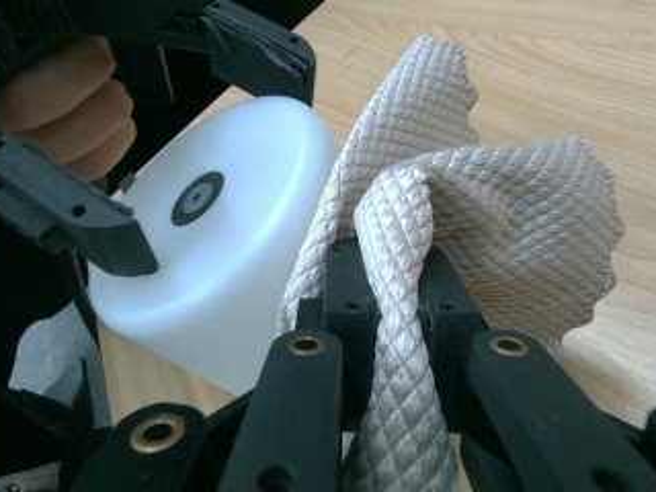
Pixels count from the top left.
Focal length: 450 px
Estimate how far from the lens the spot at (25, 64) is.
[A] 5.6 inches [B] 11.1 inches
A
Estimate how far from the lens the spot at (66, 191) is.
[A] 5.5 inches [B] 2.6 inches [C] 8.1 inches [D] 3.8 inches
D
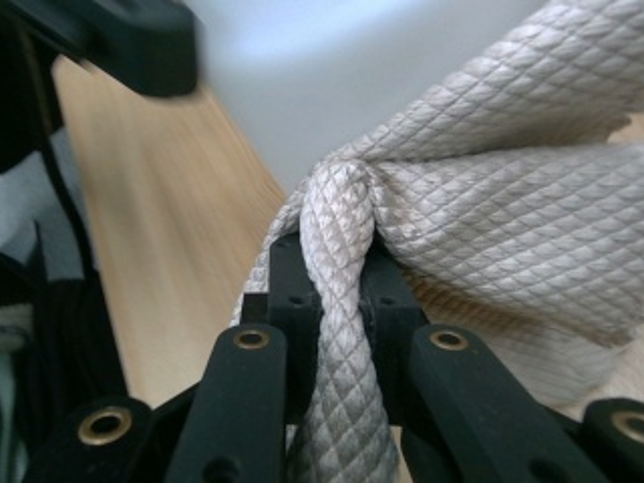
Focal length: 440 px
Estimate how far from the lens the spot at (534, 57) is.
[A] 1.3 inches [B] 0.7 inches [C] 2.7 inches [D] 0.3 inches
C
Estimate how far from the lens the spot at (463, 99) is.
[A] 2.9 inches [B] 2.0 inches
A
